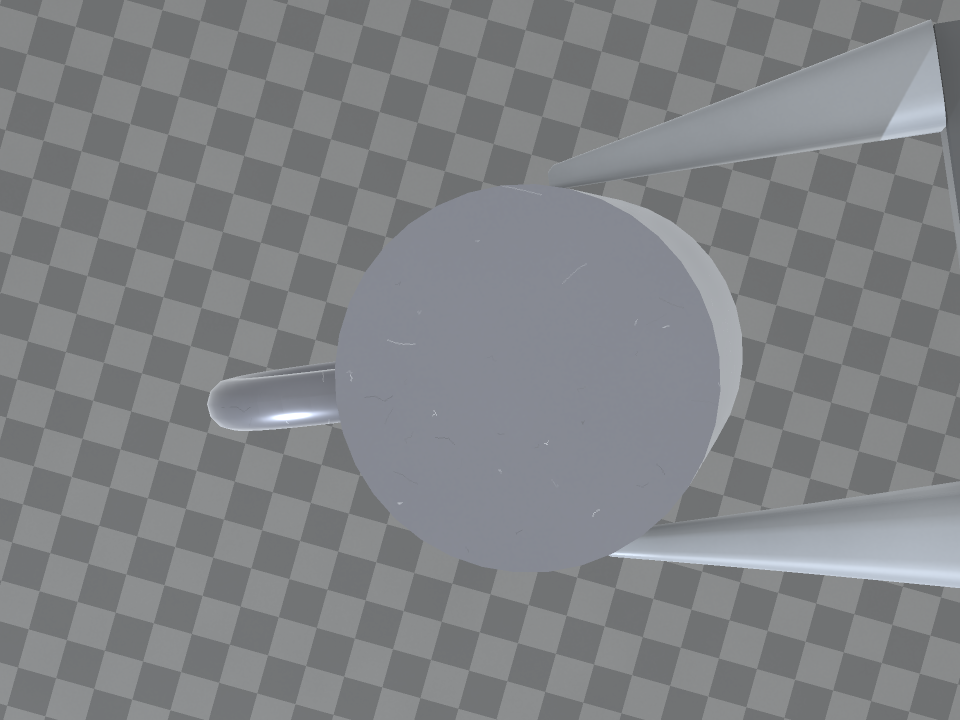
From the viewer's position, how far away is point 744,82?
64.1cm

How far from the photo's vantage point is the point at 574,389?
384 millimetres

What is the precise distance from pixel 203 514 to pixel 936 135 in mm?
236

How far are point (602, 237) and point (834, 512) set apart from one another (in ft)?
0.253

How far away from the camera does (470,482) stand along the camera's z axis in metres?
0.388

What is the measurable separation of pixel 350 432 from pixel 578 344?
0.141ft

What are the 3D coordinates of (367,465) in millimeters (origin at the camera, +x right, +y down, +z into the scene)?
(-20, 18, 390)

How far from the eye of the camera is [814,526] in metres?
0.420

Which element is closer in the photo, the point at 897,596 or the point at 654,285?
the point at 654,285

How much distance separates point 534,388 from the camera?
1.264 feet

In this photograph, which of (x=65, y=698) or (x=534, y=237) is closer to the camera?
(x=534, y=237)

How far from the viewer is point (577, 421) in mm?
384

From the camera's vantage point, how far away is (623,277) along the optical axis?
382 millimetres

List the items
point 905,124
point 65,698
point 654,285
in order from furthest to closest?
point 65,698 > point 905,124 > point 654,285

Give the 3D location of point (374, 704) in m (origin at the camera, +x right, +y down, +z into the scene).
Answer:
(-0.030, 0.098, 0.640)

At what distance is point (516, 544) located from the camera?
15.24 inches

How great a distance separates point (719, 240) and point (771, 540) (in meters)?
0.229
